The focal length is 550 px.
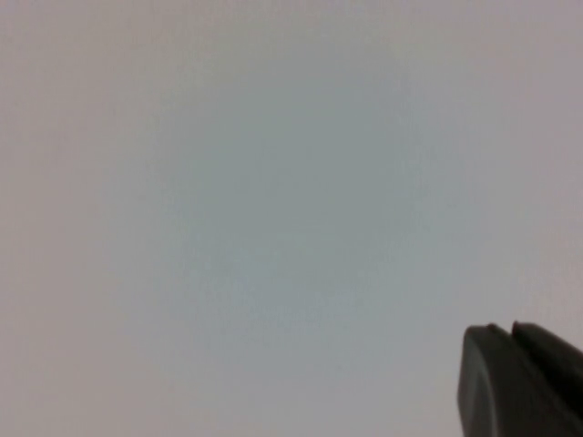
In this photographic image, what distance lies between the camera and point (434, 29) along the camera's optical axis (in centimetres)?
39.2

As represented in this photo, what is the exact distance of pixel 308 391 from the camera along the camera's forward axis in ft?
1.39

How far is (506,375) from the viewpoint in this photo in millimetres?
90

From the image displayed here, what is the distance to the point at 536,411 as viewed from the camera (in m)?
0.08

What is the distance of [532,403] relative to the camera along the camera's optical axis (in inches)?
3.18

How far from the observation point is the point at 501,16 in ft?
1.27

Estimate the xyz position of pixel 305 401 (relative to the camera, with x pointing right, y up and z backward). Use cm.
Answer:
(1.0, -13.5, -42.4)

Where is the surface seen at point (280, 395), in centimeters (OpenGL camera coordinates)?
(-1.0, -13.0, -42.5)

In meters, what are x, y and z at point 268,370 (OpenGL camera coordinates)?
(-0.019, -0.111, -0.423)

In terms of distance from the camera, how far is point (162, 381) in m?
0.43

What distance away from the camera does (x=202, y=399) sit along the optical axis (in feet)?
1.40

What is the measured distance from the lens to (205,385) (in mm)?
425
